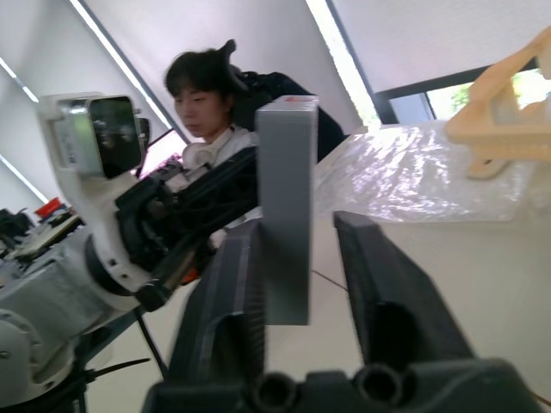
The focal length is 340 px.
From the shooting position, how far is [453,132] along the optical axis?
0.413m

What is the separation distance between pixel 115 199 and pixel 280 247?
112 mm

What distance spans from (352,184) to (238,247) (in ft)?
1.697

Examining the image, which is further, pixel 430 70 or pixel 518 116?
pixel 430 70

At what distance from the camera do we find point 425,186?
47.8 centimetres

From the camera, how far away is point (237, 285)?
7.0cm

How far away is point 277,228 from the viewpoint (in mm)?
102

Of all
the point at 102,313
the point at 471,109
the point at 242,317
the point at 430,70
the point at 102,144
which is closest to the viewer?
the point at 242,317

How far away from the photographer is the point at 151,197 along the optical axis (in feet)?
0.546

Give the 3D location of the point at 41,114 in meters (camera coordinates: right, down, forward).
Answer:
(-0.108, -0.043, 0.151)

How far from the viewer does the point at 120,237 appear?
17.3 cm

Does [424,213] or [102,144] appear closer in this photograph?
[102,144]

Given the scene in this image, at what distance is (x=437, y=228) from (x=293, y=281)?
1.152 feet

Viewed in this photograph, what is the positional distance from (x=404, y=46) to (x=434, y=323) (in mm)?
964

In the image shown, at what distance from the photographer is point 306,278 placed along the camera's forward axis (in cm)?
10.7

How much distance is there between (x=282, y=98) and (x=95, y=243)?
0.122 metres

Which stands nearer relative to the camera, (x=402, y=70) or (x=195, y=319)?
(x=195, y=319)

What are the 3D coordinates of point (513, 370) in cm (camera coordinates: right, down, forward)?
(3.4, 2.3, 4.8)

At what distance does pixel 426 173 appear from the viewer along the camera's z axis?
19.73 inches

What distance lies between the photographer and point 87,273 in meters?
0.187

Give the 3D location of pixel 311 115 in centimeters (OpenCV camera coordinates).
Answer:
(0.9, -2.5, 9.1)

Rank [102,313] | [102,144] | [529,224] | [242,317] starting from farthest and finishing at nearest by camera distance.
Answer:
[529,224]
[102,313]
[102,144]
[242,317]

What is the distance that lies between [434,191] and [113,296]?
417mm
